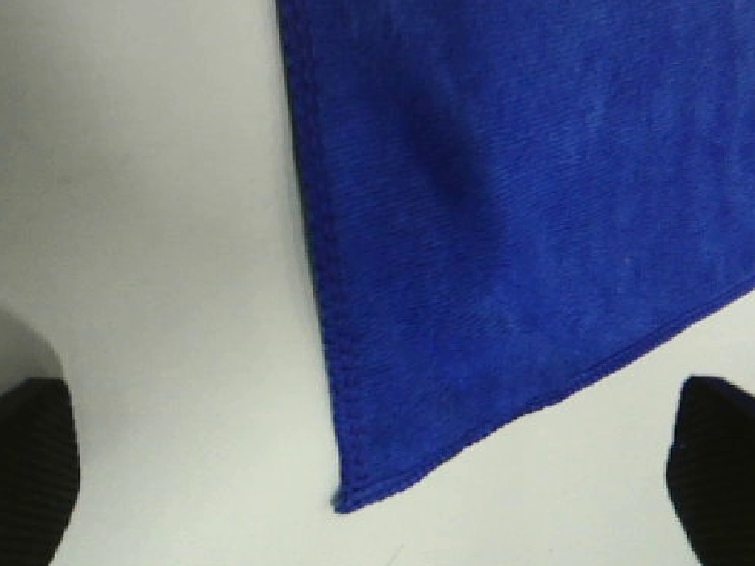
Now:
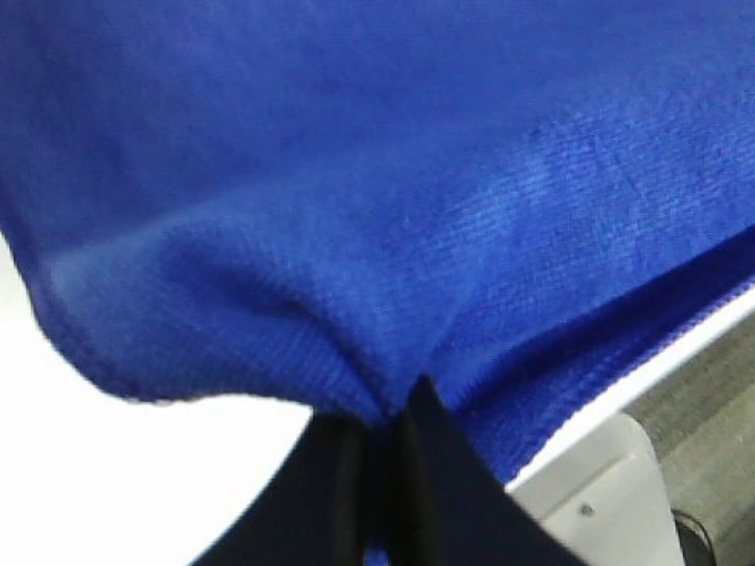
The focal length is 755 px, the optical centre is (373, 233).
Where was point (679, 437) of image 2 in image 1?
hidden
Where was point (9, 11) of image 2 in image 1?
[407, 178]
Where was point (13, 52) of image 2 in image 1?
[401, 230]
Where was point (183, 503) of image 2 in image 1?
out of view
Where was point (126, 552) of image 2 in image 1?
out of view
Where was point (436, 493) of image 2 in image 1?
on the gripper
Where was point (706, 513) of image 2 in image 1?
hidden
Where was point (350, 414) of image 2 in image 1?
on the gripper
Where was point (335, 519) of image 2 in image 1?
on the gripper
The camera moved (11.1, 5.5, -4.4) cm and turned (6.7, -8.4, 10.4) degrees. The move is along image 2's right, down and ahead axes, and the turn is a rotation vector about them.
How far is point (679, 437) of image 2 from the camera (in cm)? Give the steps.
In image 1: hidden, so can't triangulate
Estimated depth ~ 146.2 cm
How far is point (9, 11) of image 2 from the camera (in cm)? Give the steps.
In image 1: (407, 178)
Lens distortion: small
With the camera's turn undone = (407, 178) rotated by (-6.7, 8.4, -10.4) degrees = (516, 250)
Disparity in x = 516 - 9 = 507 px
Pixels from centre = 516 - 373 = 143 px
Depth = (focal length * move right - pixels from centre * move ahead) / disparity = (755 * 11.1 - 143 * (-4.4)) / 507 = (8380.5 - (-629.2)) / 507 = 9009.7 / 507 = 17.8 cm
